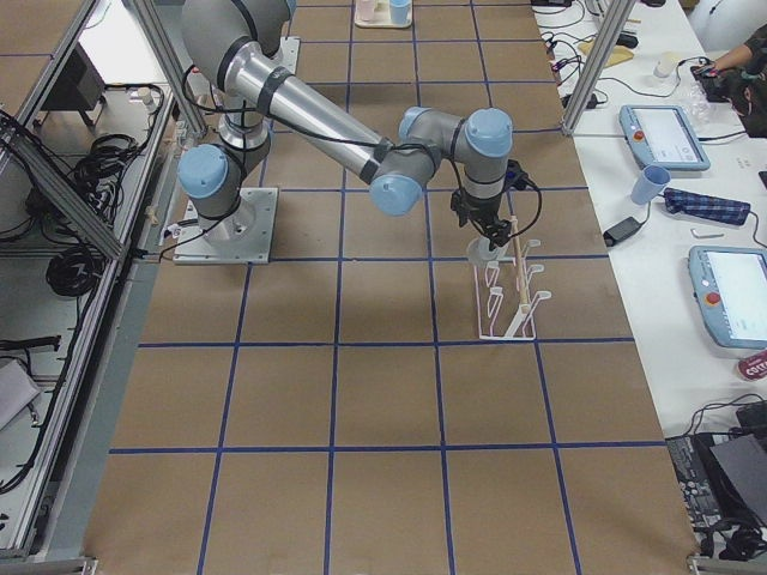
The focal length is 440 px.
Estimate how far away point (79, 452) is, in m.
1.701
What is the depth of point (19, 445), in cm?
157.0
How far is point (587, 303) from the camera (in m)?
1.107
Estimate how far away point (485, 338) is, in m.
1.062
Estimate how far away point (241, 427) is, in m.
0.966
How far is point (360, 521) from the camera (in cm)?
87.4
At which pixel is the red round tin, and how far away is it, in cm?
(752, 368), 104.9 cm
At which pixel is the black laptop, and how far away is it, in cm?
(737, 461), 88.1 cm
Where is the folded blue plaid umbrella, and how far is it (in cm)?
(695, 204), 130.9 cm
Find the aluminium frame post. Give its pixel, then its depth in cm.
(611, 28), 111.2 cm
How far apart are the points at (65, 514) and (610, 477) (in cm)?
180.9
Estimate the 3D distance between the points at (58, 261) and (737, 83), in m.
2.740
